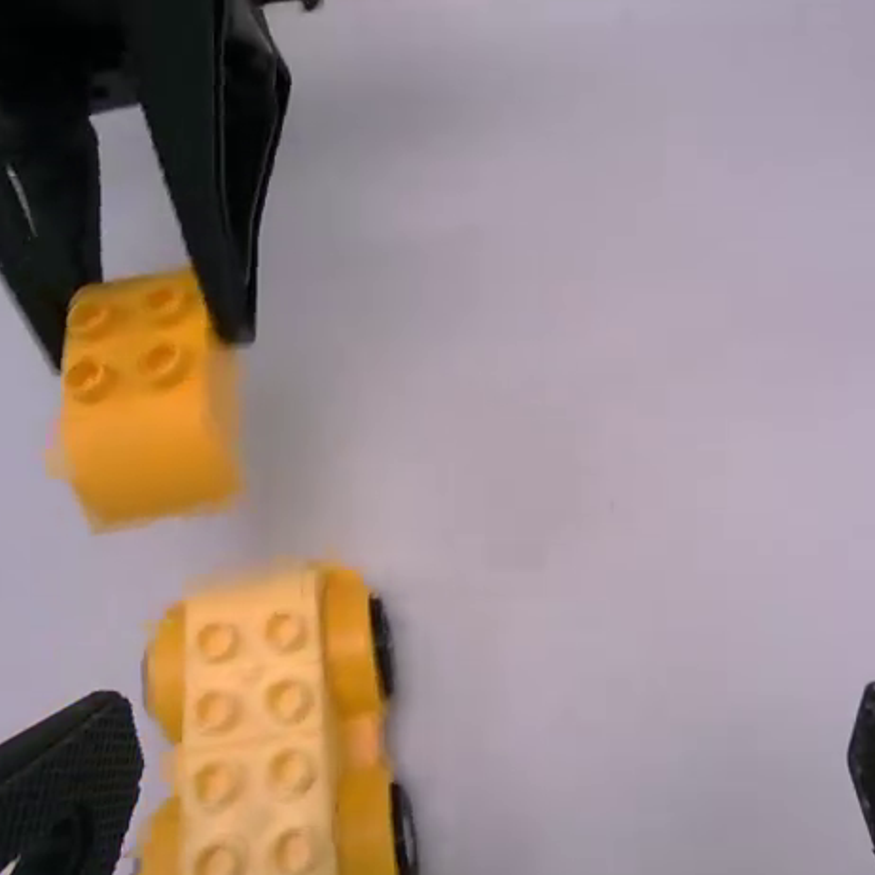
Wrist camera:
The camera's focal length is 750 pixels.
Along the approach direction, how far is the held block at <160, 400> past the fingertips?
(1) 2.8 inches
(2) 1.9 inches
(1)
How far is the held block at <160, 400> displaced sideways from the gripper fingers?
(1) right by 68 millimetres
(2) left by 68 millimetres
(2)
